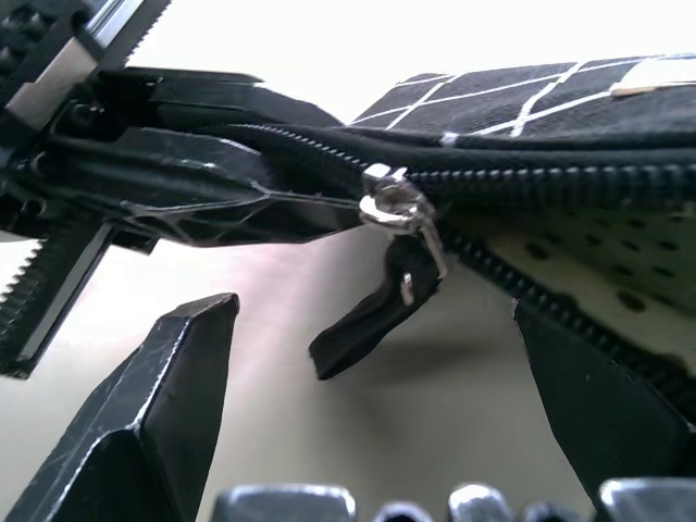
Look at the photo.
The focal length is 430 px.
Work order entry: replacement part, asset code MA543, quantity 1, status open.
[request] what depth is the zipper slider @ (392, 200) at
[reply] 2.6 inches.
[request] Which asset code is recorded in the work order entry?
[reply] The asset code recorded in the entry is MA543.
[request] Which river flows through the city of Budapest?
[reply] The Danube.
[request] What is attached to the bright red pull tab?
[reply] The pull tab is black, and it is attached to a metal slider.
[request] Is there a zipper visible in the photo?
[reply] Yes, a zipper is visible in the photo.
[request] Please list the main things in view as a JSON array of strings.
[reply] ["fabric pouch", "zipper", "zipper slider", "pull tab", "gripper fingers", "pale surface"]
